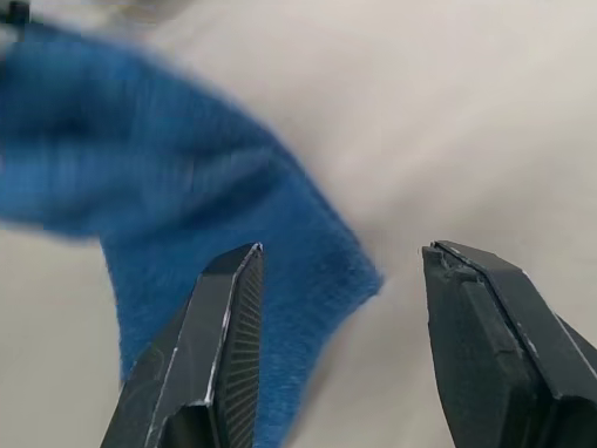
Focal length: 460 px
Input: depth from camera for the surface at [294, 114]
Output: ~20.5 cm
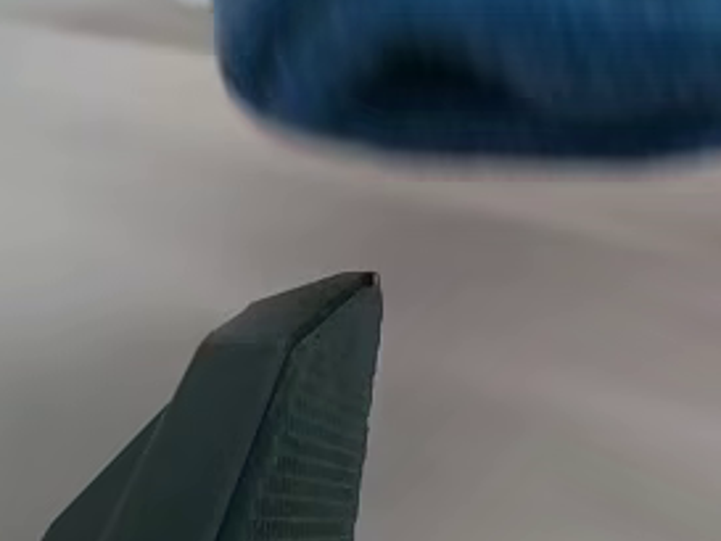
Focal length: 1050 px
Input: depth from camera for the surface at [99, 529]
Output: ~6.8 cm
